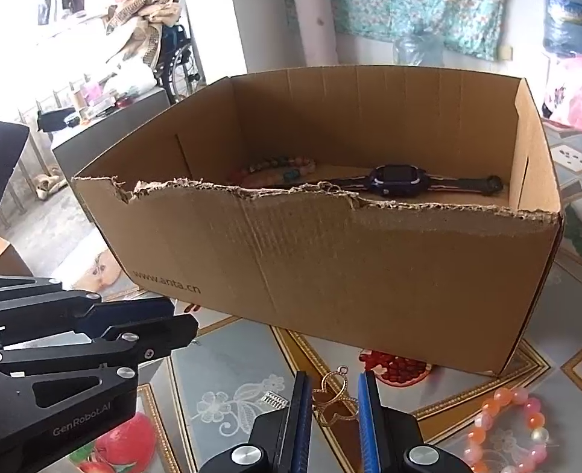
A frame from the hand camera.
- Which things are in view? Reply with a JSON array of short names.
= ["cardboard box", "dark watch", "beaded bracelet in the box", "pink and orange beaded bracelet", "gold-coloured wire-like item", "black gripper", "patterned tabletop", "wheel in the background"]
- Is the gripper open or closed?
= Open, with a gap between the fingers
- Looking at this photo, what's the depth of the watch at 399,177, in m? No need to be exact. Number only.
= 0.32
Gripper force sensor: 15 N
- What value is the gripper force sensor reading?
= 15 N
- Okay, the point at 338,399 versus the spot at 518,289: which one's closer to the camera?
= spot at 518,289
- Is the spot at 418,114 more than 0.2m from where the picture was taken?
= Yes.
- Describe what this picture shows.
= A black gripper reaches toward a small gold-coloured wire-like item on a patterned tabletop, in front of an open cardboard box with a ragged edge that holds a dark watch and a beaded bracelet.
- Looking at this photo, what's the depth of the spot at 152,114, in m? No need to be exact. Number only.
= 1.50
